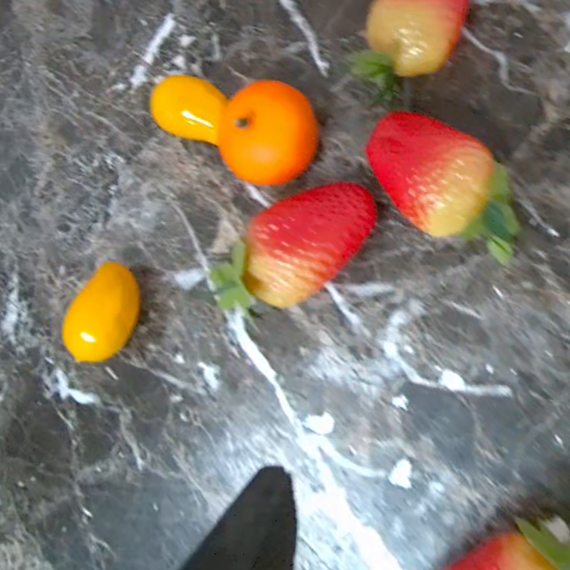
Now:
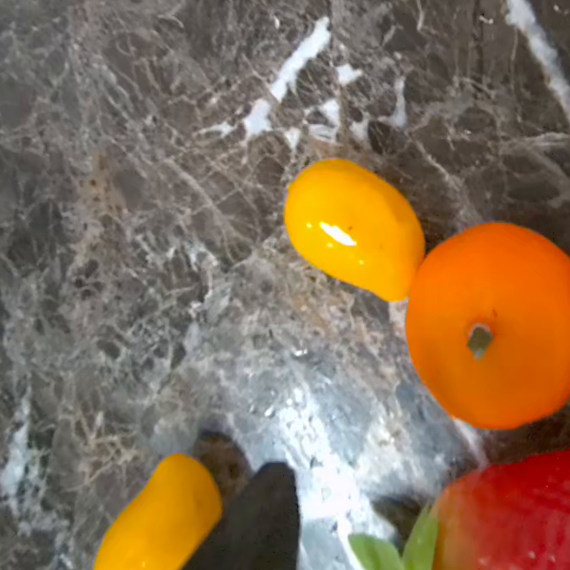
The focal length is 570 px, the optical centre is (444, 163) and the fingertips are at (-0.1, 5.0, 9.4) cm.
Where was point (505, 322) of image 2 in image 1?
[256, 114]
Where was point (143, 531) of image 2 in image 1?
[89, 303]
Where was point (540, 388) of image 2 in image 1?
[287, 155]
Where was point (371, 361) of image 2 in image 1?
[216, 188]
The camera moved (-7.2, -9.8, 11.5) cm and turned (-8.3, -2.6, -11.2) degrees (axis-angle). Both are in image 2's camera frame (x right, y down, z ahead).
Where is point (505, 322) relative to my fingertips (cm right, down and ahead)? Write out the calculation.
In image 1: (256, 114)
Lens distortion: small
Corrected for the turn = (256, 114) rotated by (8.3, 2.6, 11.2) degrees = (301, -3)
Disparity in y = -3 − 322 = -325 px
Pixels from centre = -3 − 163 = -166 px
Depth = (focal length × move down − pixels from centre × move ahead) ÷ disparity = (570 × (-9.8) − (-166) × 11.5) ÷ (-325) = (-5586 − (-1909)) ÷ (-325) = -3677 ÷ (-325) = 11.3 cm
Right of the camera ≈ 1.2 cm
Down from the camera ≈ 2.9 cm
Offset = (right, down, depth) − fingertips = (1.2, 2.9, 11.3) − (-0.1, 5.0, 9.4) = (1.3, -2.1, 1.9) cm
If I closed now, would that point be between the fingertips? no
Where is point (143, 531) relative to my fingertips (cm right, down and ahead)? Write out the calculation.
In image 1: (89, 303)
Lens distortion: small
Corrected for the turn = (89, 303) rotated by (8.3, 2.6, 11.2) degrees = (117, 150)
Disparity in y = 150 − 531 = -381 px
Pixels from centre = 150 − 163 = -13 px
Depth = (focal length × move down − pixels from centre × move ahead) ÷ disparity = (570 × (-9.8) − (-13) × 11.5) ÷ (-381) = (-5586 − (-149.5)) ÷ (-381) = -5436.5 ÷ (-381) = 14.3 cm
Right of the camera ≈ -7.6 cm
Down from the camera ≈ 8.7 cm
Offset = (right, down, depth) − fingertips = (-7.6, 8.7, 14.3) − (-0.1, 5.0, 9.4) = (-7.5, 3.7, 4.9) cm
If I closed now, would that point be between the fingertips? no
